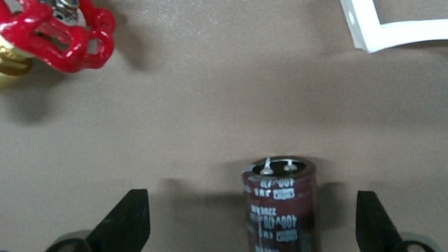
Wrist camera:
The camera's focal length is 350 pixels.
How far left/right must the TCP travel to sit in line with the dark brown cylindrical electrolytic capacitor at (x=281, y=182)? 13 mm right
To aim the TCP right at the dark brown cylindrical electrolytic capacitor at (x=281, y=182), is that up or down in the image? up
